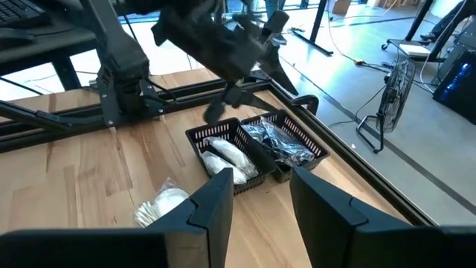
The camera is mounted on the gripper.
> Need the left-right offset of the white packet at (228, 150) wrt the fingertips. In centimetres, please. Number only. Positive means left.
3.7
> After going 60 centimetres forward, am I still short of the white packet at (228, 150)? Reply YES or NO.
NO.
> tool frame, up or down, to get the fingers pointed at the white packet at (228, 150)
down
